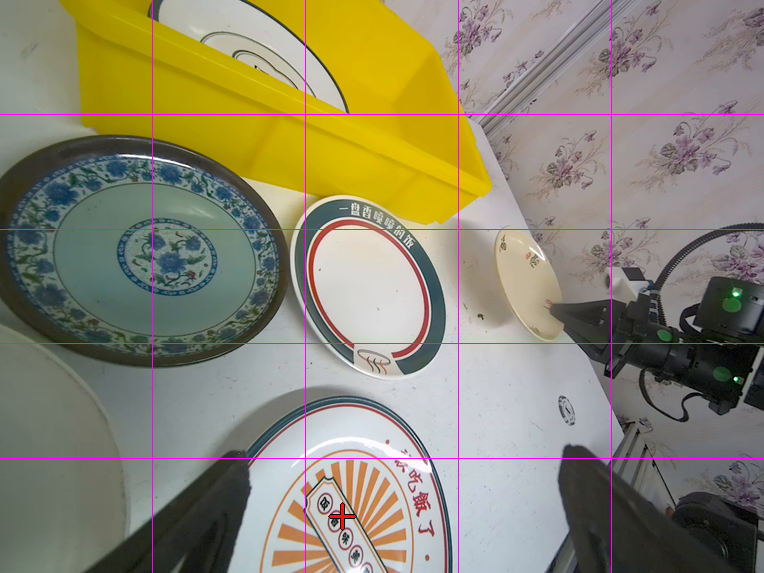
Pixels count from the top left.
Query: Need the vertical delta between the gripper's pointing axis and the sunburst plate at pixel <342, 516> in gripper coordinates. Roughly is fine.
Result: 14 cm down
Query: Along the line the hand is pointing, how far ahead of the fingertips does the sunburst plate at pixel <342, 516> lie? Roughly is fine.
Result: about 7 cm
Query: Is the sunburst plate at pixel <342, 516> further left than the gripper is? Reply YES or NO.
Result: YES
